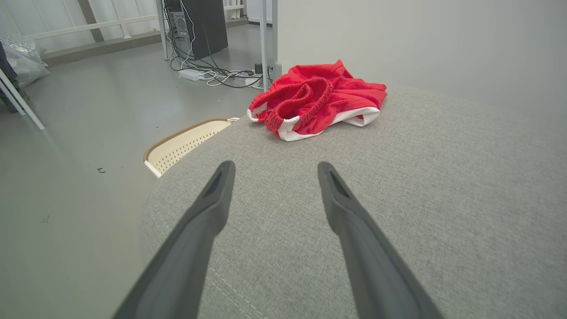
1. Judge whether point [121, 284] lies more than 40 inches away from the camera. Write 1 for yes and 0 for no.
0
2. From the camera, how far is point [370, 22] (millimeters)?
The depth is 688 millimeters.
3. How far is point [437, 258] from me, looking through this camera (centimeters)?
Looks like 16.3 centimeters.
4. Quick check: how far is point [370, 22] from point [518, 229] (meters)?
roughly 0.710 meters
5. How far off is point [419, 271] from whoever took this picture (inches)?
Maybe 6.2 inches.
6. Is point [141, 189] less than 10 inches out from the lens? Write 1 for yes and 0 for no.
0
